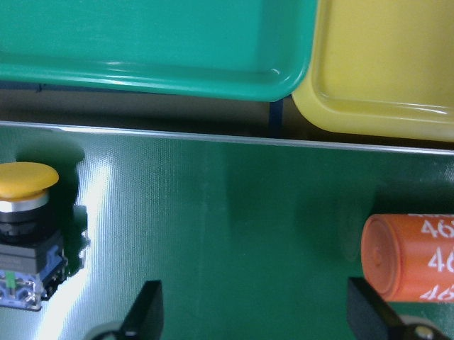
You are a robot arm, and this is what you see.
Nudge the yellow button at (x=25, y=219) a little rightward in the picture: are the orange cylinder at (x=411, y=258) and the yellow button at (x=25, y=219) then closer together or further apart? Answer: Closer together
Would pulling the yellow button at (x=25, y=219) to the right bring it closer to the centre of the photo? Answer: Yes
